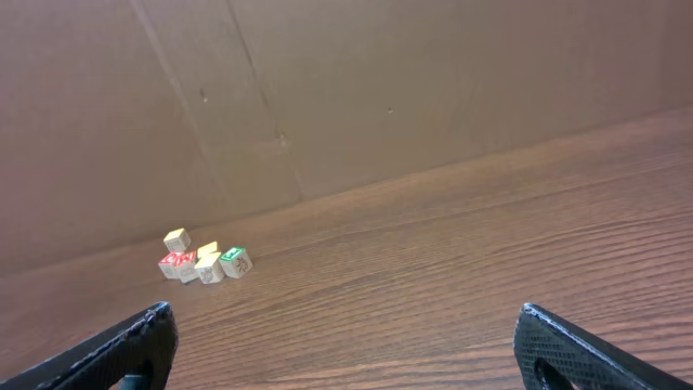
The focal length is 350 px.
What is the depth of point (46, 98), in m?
0.608
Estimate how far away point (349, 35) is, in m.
0.540
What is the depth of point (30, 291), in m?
0.663
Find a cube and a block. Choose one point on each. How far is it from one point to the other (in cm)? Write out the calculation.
Cube: at (177, 239), depth: about 60.6 cm
Block: at (236, 264), depth: about 48.2 cm
Difference in the image plane: about 14.2 cm
Depth difference = 60.6 - 48.2 = 12.4 cm
Distance = sqrt(difference in the image plane^2 + depth difference^2) = sqrt(14.2^2 + 12.4^2) = 18.9 cm
